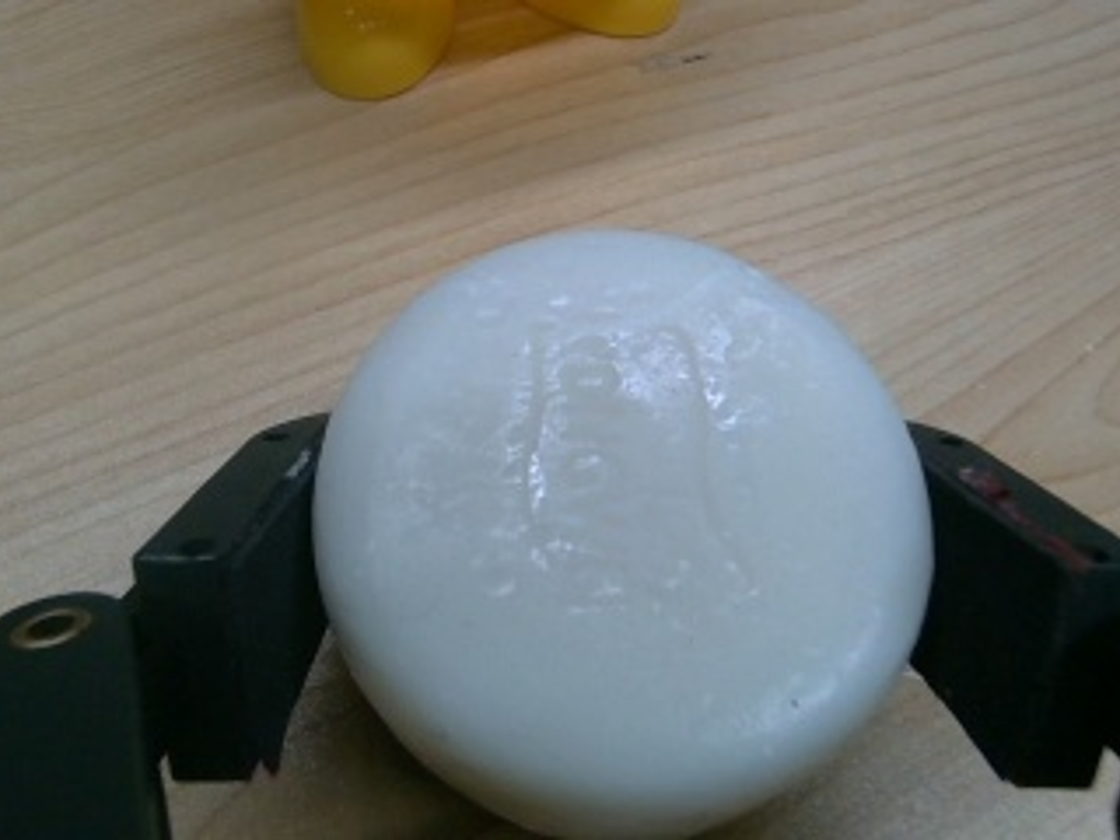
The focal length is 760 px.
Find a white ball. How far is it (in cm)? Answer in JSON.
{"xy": [624, 533], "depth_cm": 7.0}
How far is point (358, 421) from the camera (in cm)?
7.7
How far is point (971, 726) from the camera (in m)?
0.076
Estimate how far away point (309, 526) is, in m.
0.081
